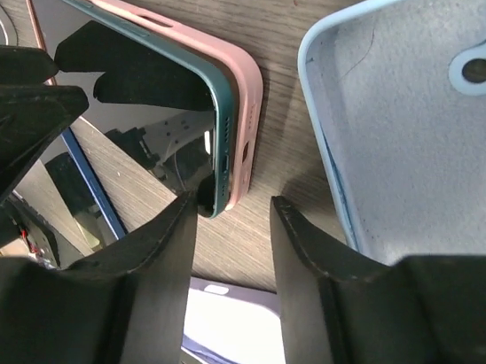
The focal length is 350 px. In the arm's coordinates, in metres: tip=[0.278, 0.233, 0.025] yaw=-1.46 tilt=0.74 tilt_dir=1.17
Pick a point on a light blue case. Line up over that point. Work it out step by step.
Light blue case: at (421, 155)
Going straight down, the gripper lands at: (232, 201)
Gap right in the image ~ 0.064 m
Gap up in the image ~ 0.042 m
Image right, in the arm's axes = (cos(yaw), sin(yaw)) = (cos(-1.46), sin(-1.46)) = (0.111, -0.994)
Image up, in the arm's axes = (-sin(yaw), cos(yaw)) = (0.994, 0.111)
Move = gap right * image right + gap up * image up = 0.064 * (0.111, -0.994) + 0.042 * (0.994, 0.111) = (0.049, -0.059) m
Goal = tip + move = (0.278, 0.233) + (0.049, -0.059) = (0.327, 0.174) m
Distance to move = sqrt(0.049**2 + (-0.059)**2) = 0.077 m
Lined up before the move (within 0.02 m)? 0.077 >= 0.02, so no
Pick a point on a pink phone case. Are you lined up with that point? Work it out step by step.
Pink phone case: at (239, 62)
Going straight down, the gripper lands at: (232, 201)
Gap right in the image ~ 0.003 m
Gap up in the image ~ 0.060 m
Image right, in the arm's axes = (cos(yaw), sin(yaw)) = (cos(-1.46), sin(-1.46)) = (0.111, -0.994)
Image up, in the arm's axes = (-sin(yaw), cos(yaw)) = (0.994, 0.111)
Move = gap right * image right + gap up * image up = 0.003 * (0.111, -0.994) + 0.060 * (0.994, 0.111) = (0.060, 0.004) m
Goal = tip + move = (0.278, 0.233) + (0.060, 0.004) = (0.338, 0.237) m
Distance to move = sqrt(0.060**2 + 0.004**2) = 0.060 m
Lined up (within 0.02 m)? 0.060 >= 0.02, so no
